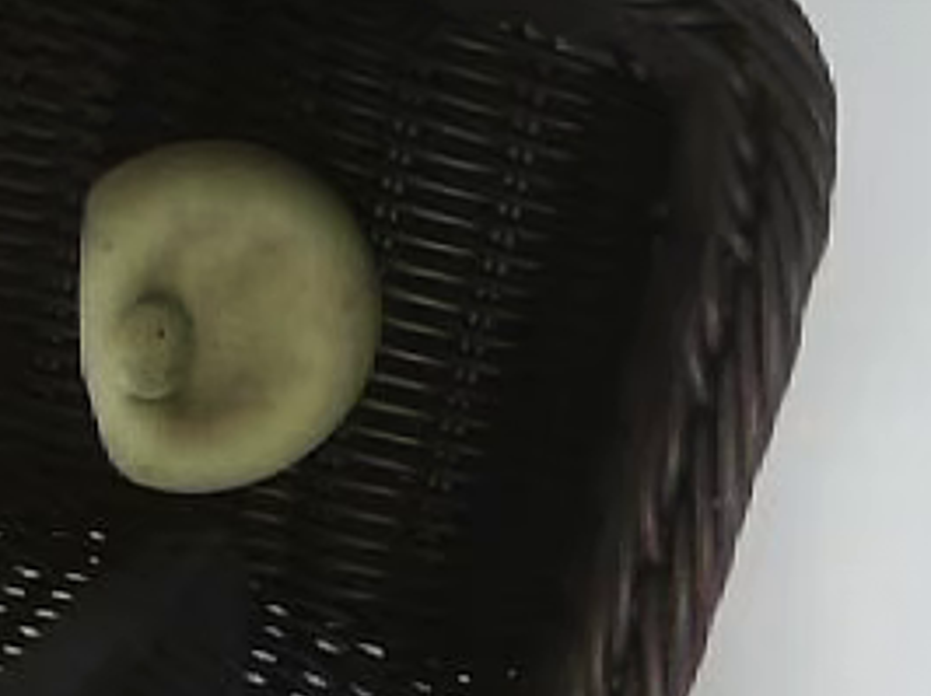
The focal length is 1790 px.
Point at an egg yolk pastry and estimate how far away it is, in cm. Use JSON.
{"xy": [222, 316], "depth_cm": 31.3}
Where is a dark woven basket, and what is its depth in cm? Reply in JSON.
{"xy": [719, 271], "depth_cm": 21.8}
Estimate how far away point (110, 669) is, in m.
0.097
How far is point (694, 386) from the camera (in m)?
0.219
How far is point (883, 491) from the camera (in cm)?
32.3
